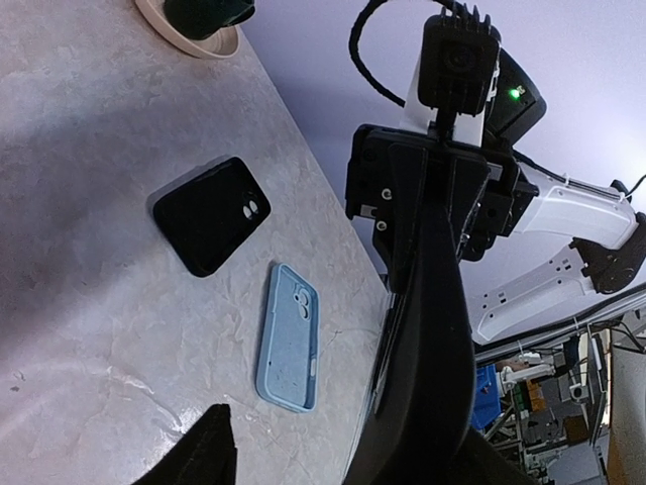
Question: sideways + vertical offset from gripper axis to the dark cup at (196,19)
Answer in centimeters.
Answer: The alignment correction needed for the dark cup at (196,19) in the tool frame is 15.2 centimeters to the left and 17.3 centimeters up.

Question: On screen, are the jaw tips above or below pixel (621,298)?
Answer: In the 2D image, the jaw tips are below pixel (621,298).

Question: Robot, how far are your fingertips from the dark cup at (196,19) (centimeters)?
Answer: It's 43.5 centimeters.

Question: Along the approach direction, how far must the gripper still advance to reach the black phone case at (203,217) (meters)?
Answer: Close to 0.225 meters.

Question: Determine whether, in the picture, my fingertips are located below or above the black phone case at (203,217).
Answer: In the picture, the fingertips are below the black phone case at (203,217).

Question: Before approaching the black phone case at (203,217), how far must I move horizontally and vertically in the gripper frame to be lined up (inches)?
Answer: The gripper should go 4.3 inches to the left and 1.1 inches down.

